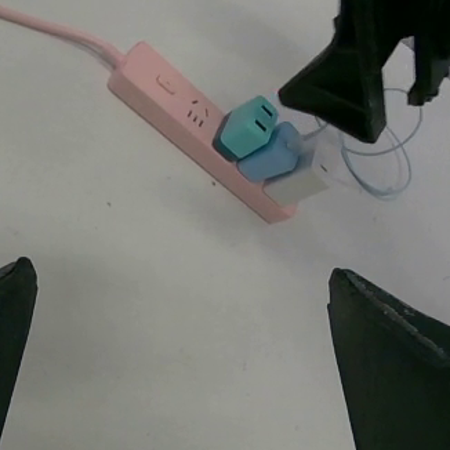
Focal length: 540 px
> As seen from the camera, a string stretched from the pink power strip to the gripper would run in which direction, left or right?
right
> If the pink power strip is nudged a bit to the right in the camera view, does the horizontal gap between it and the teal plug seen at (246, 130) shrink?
yes
